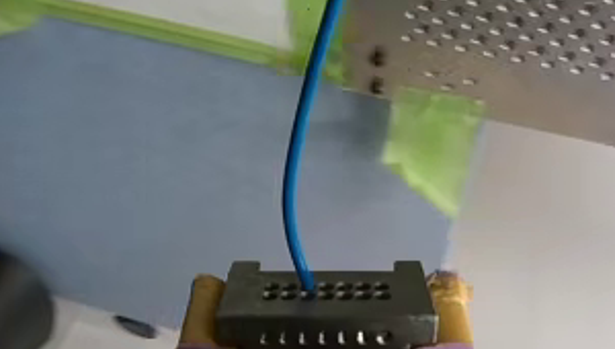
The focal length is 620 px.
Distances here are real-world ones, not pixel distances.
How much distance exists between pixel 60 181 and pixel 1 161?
0.074 meters

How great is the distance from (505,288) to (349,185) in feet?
1.031

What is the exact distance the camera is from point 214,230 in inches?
28.27

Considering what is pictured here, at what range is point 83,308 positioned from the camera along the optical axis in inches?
43.35

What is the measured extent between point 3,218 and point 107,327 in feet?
1.176

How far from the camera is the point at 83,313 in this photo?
1.117m

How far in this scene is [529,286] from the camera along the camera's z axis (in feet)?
2.545

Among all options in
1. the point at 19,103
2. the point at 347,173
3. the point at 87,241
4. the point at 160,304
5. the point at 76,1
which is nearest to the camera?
the point at 76,1

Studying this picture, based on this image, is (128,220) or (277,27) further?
(128,220)

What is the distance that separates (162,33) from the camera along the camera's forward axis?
0.534 meters

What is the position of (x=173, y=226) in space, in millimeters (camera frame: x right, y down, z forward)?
(-159, 62, 731)

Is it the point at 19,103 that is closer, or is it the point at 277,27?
the point at 277,27

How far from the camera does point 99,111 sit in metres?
0.629

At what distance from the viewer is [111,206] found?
0.737 metres

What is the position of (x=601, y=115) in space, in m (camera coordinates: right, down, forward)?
(0.212, -0.042, 0.444)

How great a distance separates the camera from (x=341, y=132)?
557mm

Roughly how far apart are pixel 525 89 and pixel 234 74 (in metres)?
0.242

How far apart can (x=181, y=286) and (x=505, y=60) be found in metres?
0.543

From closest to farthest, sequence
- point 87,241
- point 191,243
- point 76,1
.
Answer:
point 76,1 → point 191,243 → point 87,241

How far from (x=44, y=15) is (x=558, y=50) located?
0.430 m

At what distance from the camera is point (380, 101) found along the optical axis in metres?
0.506

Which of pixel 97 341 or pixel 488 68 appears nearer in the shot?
pixel 488 68

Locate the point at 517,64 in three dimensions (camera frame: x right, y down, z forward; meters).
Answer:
(0.147, -0.076, 0.433)
